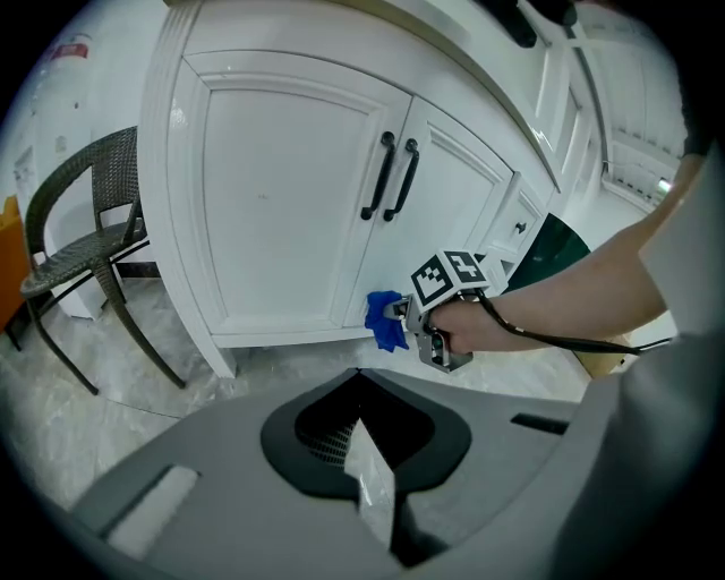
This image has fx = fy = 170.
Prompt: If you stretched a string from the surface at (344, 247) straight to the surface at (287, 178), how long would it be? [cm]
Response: 13.3

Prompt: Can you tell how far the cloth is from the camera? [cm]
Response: 35.2

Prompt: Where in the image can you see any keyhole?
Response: no keyhole in this image

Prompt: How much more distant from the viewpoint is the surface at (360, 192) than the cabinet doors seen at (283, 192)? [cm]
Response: 3.0

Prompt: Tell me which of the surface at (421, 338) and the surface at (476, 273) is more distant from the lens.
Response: surface at (421, 338)

